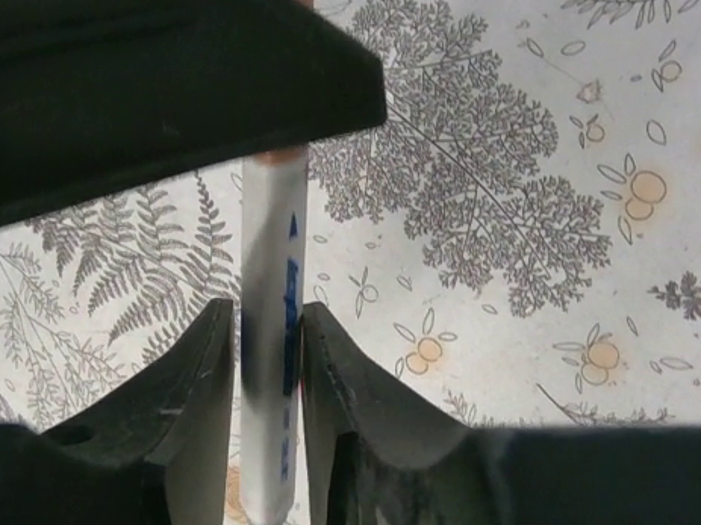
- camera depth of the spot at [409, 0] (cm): 24.0
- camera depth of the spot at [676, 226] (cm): 22.8
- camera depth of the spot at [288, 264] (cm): 13.6
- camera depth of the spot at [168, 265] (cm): 29.4
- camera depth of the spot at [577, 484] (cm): 3.5
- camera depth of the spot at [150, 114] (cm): 9.7
